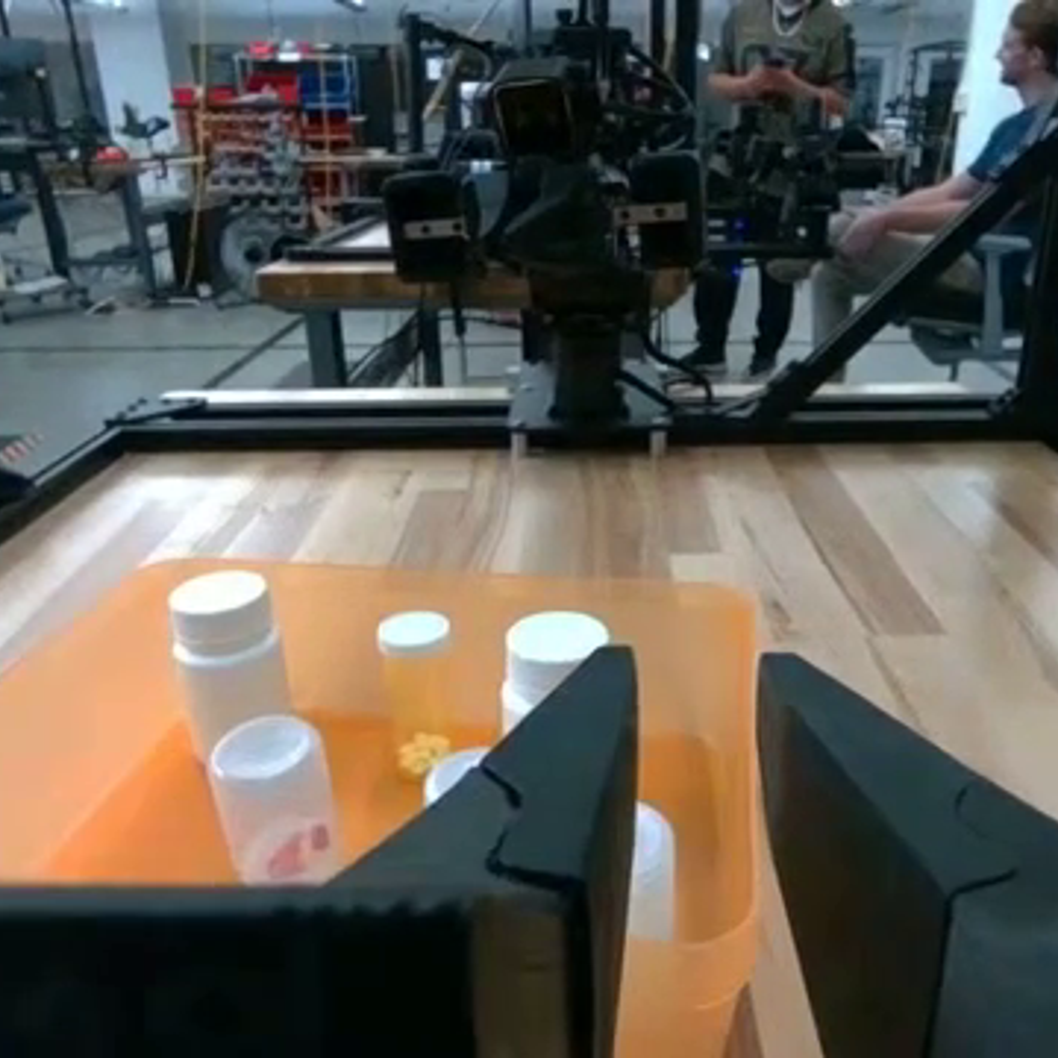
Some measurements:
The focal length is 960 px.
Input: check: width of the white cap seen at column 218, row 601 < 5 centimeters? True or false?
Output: true
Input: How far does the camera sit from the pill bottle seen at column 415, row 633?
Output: Roughly 35.8 centimeters from the viewpoint.
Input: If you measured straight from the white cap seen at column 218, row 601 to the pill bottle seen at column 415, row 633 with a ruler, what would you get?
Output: Somewhere around 7.8 centimeters.
